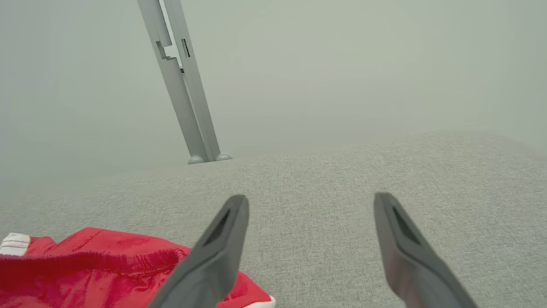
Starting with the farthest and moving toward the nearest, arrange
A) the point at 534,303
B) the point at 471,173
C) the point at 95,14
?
the point at 95,14 > the point at 471,173 > the point at 534,303

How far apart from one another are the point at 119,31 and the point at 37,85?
0.224 m

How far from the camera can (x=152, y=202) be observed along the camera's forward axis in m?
0.378

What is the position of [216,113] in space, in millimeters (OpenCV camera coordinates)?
(-124, -89, 732)

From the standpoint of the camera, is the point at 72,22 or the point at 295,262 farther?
the point at 72,22

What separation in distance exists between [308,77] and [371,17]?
0.169m

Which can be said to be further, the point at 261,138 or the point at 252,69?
the point at 261,138

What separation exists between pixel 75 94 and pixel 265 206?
0.598 m

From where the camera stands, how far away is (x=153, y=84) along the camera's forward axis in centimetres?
71.3

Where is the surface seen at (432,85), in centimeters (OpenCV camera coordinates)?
(35.5, -15.2, 69.1)

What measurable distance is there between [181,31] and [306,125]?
0.322m

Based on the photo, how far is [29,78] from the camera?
0.707 m

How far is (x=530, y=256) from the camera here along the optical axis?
0.223 metres

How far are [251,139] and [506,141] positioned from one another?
510 mm

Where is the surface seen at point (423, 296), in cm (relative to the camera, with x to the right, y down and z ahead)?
(3.5, 3.3, 6.9)

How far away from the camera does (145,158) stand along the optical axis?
79.1 centimetres

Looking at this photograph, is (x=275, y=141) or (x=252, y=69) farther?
(x=275, y=141)

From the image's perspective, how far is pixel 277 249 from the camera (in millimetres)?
274

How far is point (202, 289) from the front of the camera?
0.239ft

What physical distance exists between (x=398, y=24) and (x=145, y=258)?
2.076 ft

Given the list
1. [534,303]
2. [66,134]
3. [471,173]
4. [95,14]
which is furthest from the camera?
[66,134]

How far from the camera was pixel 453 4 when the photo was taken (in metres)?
0.620

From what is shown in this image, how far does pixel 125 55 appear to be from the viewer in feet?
2.250
